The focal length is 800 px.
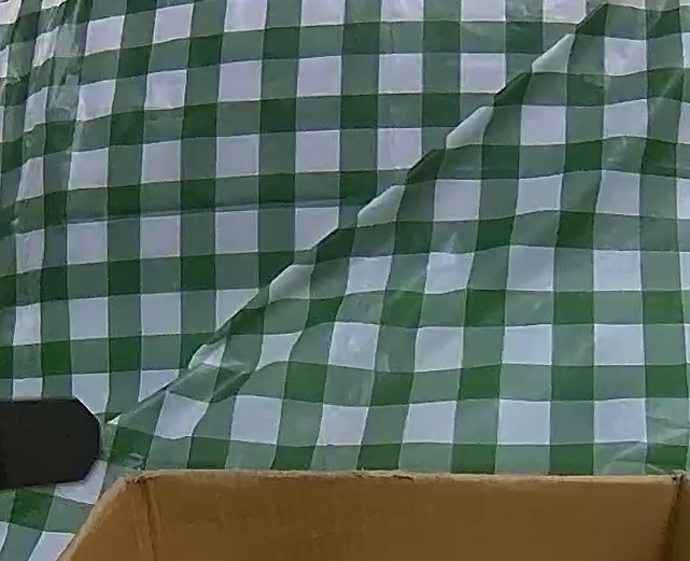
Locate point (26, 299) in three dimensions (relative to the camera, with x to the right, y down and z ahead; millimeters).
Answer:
(-262, 5, 625)

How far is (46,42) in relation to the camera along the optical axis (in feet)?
2.118

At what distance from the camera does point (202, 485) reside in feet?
1.251

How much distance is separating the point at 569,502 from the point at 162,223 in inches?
15.52

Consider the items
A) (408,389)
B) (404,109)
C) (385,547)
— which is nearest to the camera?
(385,547)

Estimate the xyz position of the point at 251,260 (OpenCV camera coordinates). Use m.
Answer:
(-0.071, -0.017, 0.610)

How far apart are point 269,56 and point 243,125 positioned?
58 millimetres

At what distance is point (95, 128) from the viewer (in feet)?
2.057

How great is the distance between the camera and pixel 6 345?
624 mm

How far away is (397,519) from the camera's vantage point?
368 mm

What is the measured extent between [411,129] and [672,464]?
0.305m

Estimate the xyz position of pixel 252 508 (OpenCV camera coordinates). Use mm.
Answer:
(-47, 108, 380)

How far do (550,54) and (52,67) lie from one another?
0.403m

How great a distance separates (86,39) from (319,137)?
0.229 meters

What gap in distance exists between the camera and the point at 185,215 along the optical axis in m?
0.617

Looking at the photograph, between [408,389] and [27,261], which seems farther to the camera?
[27,261]

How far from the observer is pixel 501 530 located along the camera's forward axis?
36.0cm

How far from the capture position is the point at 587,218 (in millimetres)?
554

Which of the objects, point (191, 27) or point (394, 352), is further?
point (191, 27)

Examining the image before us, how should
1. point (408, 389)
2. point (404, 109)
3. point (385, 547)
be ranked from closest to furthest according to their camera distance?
point (385, 547) < point (408, 389) < point (404, 109)

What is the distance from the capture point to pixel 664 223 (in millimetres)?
545

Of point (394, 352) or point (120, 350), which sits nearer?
point (394, 352)

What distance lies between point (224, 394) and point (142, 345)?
9.4 centimetres
